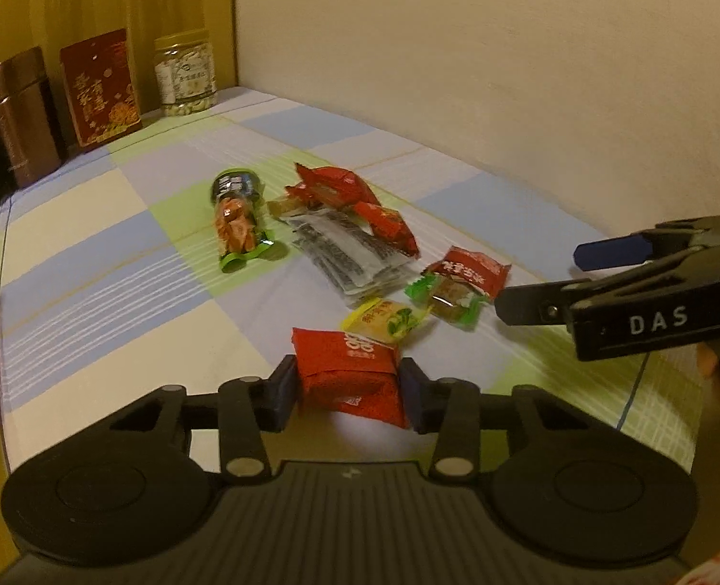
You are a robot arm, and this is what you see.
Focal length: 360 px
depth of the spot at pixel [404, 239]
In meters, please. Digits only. 0.225
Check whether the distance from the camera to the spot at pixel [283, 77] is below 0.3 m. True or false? false
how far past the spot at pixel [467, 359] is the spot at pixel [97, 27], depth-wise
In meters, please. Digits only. 0.142
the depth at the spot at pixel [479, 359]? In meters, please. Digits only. 0.182
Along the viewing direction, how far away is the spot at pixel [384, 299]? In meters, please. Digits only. 0.208
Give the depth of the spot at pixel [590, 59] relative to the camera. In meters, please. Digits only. 0.208
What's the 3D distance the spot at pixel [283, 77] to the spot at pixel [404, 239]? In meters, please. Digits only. 0.444
